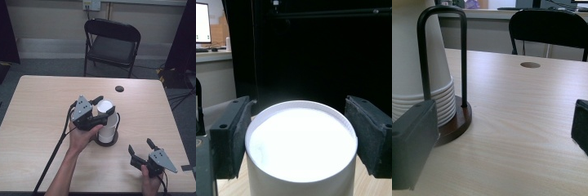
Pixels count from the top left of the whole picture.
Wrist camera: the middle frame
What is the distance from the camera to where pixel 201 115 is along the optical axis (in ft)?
3.230

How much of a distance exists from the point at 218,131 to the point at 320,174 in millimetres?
43

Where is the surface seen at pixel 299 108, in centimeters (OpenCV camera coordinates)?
(0.3, 0.7, 10.9)

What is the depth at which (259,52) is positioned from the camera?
1.441 m

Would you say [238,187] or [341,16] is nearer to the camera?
[238,187]

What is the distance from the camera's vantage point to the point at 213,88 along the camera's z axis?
1587 mm

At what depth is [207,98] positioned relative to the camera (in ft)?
5.155

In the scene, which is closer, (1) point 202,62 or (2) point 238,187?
(2) point 238,187

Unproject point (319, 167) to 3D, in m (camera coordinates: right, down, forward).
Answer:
(0.010, 0.028, 0.073)

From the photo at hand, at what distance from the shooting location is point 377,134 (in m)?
0.076

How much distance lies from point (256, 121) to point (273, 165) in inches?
1.08

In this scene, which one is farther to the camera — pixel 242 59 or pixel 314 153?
pixel 242 59

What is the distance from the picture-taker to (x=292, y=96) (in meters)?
1.426

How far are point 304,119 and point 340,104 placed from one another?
1116mm

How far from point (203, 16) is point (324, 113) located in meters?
1.846

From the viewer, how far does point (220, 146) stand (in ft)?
0.227

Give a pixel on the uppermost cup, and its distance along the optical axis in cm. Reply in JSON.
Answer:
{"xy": [301, 144], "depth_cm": 8.3}

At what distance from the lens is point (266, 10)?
136.3cm
